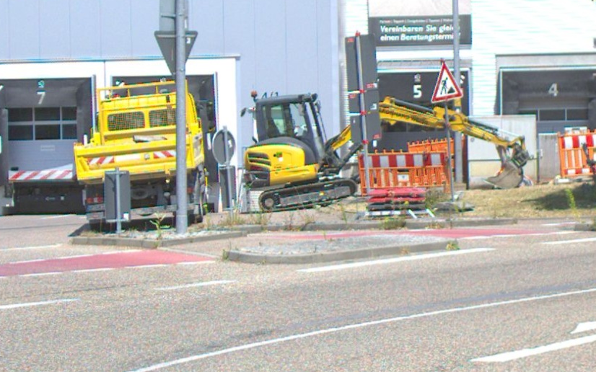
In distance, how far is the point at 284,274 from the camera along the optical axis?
26805mm

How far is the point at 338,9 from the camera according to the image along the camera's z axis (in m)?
79.5

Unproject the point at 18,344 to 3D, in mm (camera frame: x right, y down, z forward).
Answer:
(-2099, 1180, 18476)

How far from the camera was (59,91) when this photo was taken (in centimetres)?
7971

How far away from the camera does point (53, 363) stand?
1717 cm

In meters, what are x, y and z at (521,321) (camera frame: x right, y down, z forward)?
(1.87, 1.13, 20.77)

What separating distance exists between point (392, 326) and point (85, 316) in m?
2.86

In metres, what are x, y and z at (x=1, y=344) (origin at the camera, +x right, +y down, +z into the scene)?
(-2.22, 1.18, 18.45)

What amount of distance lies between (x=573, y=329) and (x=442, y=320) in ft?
5.07

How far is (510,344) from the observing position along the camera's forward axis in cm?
1861

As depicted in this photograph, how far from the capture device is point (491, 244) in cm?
3165

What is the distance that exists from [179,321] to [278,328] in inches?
42.0

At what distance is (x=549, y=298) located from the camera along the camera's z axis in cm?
2342

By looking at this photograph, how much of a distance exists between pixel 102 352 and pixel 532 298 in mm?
6553

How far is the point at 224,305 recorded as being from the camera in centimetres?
2267

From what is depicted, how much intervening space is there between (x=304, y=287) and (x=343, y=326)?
479 cm

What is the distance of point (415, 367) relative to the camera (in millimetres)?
16960
